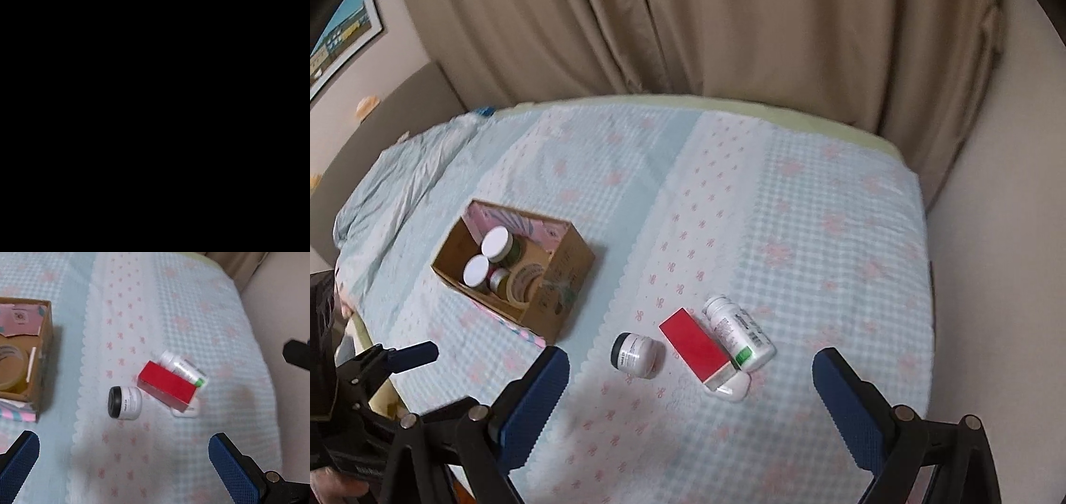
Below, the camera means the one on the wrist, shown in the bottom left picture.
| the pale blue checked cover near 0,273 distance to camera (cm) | 36.1 |
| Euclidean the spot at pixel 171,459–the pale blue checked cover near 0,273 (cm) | 59.9 |
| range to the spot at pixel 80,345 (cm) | 36.8 |
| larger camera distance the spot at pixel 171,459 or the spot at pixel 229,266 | spot at pixel 229,266 |
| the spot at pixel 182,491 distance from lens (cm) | 31.9 |
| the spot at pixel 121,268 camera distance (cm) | 50.2 |
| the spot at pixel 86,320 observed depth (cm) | 39.5 |
